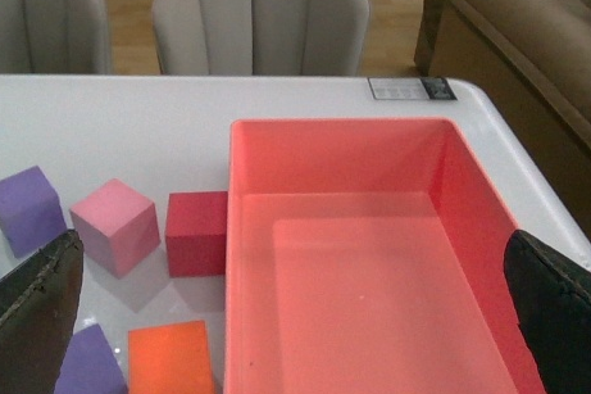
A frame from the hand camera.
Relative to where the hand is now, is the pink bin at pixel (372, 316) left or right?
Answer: Pretty sure it's right.
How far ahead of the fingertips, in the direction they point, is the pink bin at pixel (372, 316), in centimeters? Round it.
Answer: 26 cm.
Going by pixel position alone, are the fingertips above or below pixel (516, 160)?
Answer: The fingertips appear below pixel (516, 160) in the 2D image.
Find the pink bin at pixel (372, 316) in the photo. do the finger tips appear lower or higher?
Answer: The finger tips are higher in the photo.
